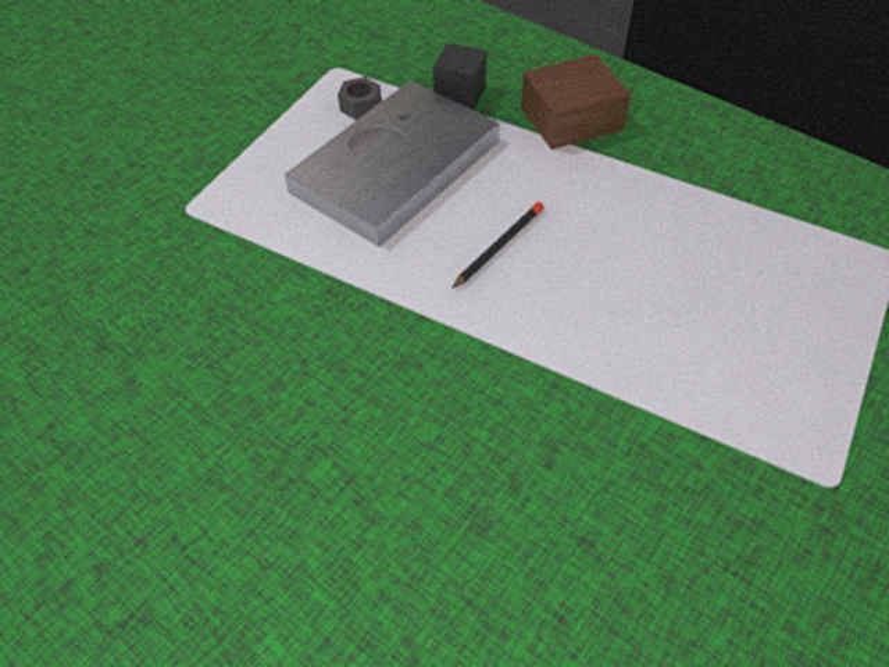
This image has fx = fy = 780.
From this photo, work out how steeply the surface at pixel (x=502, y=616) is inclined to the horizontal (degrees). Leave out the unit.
0
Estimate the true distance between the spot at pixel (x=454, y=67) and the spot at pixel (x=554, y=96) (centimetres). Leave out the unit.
8.7
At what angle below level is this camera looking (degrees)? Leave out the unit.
53
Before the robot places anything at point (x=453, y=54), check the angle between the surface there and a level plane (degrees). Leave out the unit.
0
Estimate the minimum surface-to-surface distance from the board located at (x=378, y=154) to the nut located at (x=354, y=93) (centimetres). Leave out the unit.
0.8
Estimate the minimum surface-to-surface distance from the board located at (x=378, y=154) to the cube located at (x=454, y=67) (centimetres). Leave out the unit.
0.7
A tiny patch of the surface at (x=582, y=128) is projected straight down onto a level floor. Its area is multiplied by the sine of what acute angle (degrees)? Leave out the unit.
0
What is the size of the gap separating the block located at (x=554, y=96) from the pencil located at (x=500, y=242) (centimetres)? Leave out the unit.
6.6
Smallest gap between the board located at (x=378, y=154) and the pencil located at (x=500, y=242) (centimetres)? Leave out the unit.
6.3
